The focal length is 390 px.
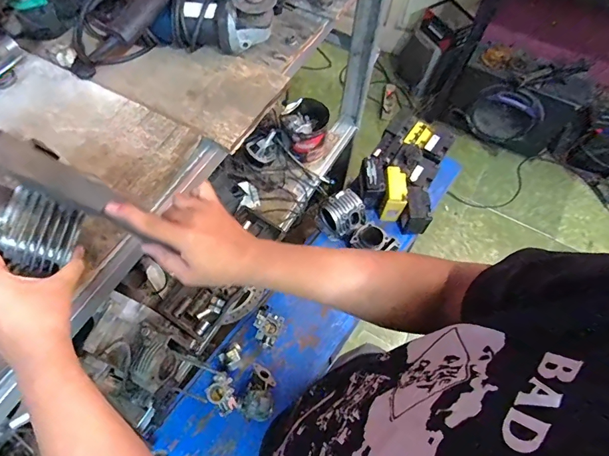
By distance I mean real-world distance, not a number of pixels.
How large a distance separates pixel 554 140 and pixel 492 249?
1.848ft

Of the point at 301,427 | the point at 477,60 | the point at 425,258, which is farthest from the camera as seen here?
the point at 477,60

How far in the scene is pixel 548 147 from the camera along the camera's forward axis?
1.789 meters

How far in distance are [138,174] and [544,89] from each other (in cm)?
162.5

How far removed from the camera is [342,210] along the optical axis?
113.7 centimetres

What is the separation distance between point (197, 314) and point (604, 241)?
5.474 ft

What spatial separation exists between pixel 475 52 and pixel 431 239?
0.798 m

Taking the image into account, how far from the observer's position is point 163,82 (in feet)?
2.135

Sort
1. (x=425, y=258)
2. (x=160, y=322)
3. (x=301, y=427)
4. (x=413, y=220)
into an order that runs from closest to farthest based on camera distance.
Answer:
(x=301, y=427)
(x=425, y=258)
(x=160, y=322)
(x=413, y=220)

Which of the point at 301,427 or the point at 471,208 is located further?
the point at 471,208

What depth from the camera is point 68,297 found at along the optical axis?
1.312ft

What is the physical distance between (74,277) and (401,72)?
7.167ft

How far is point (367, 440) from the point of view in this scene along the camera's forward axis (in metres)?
0.301

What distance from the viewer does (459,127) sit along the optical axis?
194.5 cm

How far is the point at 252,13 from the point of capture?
0.603 m

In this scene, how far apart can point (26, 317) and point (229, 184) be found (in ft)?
2.578

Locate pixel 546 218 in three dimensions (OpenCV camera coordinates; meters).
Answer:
(1.045, -0.038, 1.745)

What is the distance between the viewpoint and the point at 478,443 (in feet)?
0.761

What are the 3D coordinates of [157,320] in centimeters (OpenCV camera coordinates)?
(-33.0, 20.9, 85.6)

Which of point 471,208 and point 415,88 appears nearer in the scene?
point 471,208

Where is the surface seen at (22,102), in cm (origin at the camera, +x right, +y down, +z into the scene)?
(-46.0, -20.4, 62.5)

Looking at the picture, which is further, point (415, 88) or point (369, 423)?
point (415, 88)

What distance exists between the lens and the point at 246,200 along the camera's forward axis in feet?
3.741
